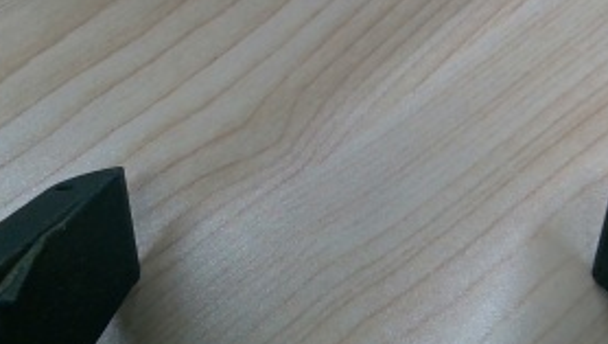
Q: Say the depth of the surface at [62, 119]. Tell me briefly.
A: Close to 11.5 cm.
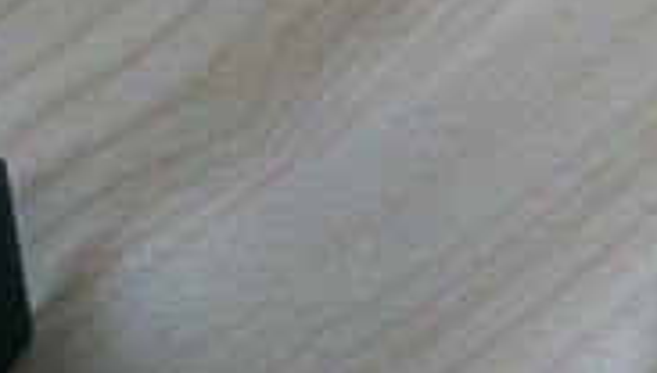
Q: Say the depth of the surface at [586, 12]. Tell me briefly.
A: Close to 11.9 cm.
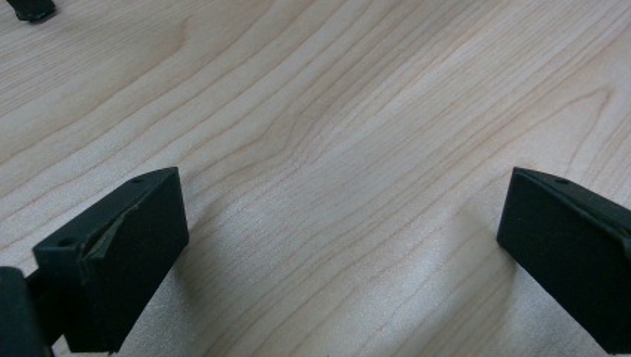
Q: Say the depth of the surface at [161, 271]. Tell me briefly.
A: Close to 7.7 cm.
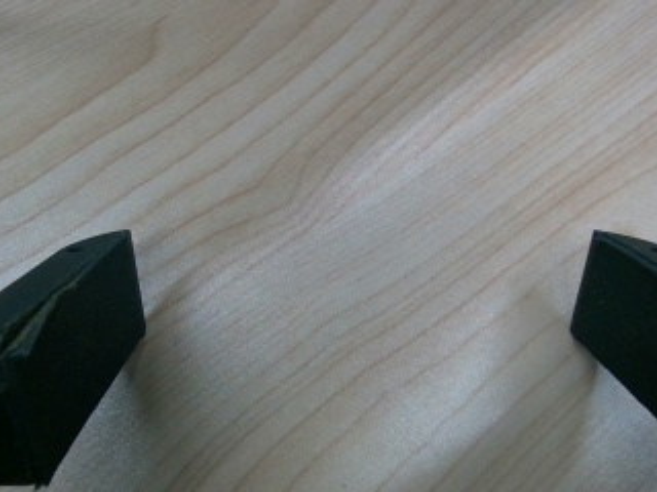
Q: Say the depth of the surface at [177, 115]. Tell me briefly.
A: Close to 12.1 cm.
